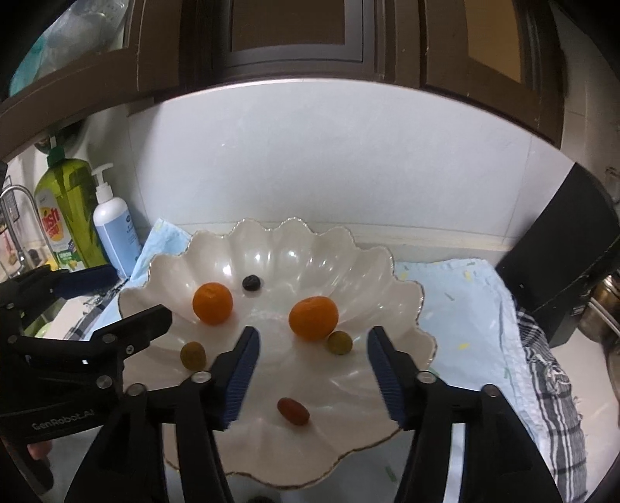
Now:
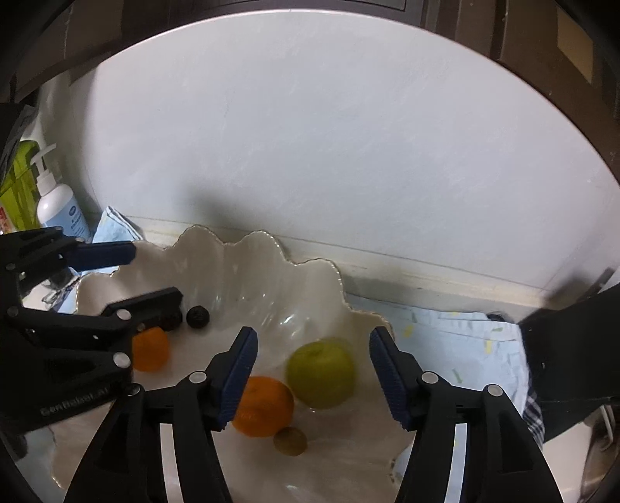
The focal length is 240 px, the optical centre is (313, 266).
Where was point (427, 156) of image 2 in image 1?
[388, 154]
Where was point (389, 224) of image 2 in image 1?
[374, 202]
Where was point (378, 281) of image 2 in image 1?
[375, 244]
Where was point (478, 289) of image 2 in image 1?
[448, 241]
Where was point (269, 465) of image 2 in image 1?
[327, 371]
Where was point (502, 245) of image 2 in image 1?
[455, 204]
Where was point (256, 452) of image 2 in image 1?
[315, 363]
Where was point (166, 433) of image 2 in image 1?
hidden
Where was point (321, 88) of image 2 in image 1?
[324, 125]
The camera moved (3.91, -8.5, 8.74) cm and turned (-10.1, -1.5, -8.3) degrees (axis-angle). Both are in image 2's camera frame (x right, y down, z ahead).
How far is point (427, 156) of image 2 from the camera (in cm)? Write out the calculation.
Same point in image 1: (388, 154)
Lens distortion: too large to triangulate
Estimated depth ~ 13.7 cm
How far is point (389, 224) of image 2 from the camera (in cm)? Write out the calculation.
Same point in image 1: (374, 202)
Lens distortion: small
With the camera's turn undone = (374, 202) rotated by (10.1, 1.5, 8.3) degrees = (397, 164)
Parallax in y = 164 - 224 = -60 px
Pixels from centre = 164 - 266 = -102 px
Depth = (focal length * move down - pixels from centre * move ahead) / parallax = (240 * (-8.5) - (-102) * 8.74) / (-60) = (-2040 - (-891.48)) / (-60) = -1148.52 / (-60) = 19.1 cm
